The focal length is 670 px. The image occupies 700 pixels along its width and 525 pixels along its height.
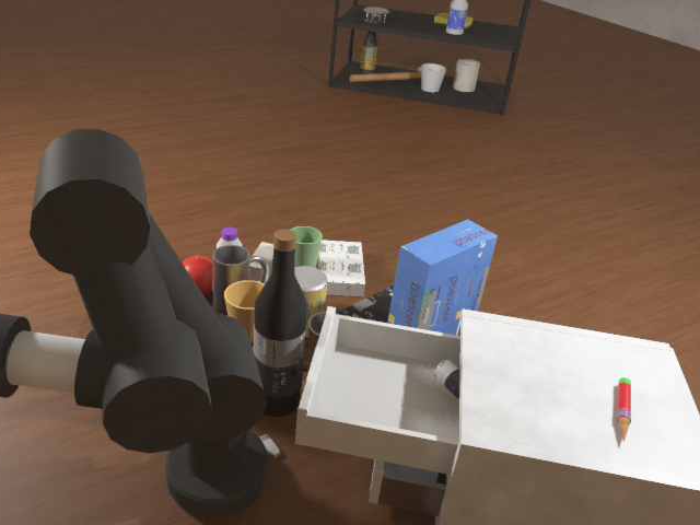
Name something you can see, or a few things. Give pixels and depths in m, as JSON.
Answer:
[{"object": "mug", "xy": [231, 272], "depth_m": 1.153}, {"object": "marker", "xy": [623, 405], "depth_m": 0.827}, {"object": "bottle", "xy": [280, 328], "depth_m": 0.916}, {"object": "box", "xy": [342, 267], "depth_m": 1.316}]

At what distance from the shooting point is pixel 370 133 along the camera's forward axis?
1985 mm

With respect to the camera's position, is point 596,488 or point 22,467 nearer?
point 596,488

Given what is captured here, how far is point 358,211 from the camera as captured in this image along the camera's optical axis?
1578 mm

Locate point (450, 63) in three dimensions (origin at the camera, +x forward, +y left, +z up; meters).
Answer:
(2.662, -0.393, 0.784)

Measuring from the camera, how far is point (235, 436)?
2.714 feet

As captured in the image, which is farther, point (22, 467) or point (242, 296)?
point (242, 296)

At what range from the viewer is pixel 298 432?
830 millimetres

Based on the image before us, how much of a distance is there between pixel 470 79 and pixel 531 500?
5.833ft

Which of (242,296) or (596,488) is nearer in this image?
(596,488)

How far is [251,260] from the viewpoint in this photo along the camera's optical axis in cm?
119.5

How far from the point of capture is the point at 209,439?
0.784m

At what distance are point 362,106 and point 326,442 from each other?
5.011 feet

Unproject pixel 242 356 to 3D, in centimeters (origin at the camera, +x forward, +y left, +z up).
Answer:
(77.8, 12.7, -11.0)

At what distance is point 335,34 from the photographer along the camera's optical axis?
7.241ft

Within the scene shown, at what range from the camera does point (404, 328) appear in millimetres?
978

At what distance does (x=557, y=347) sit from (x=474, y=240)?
0.223 meters

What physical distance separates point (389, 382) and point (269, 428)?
0.196 meters
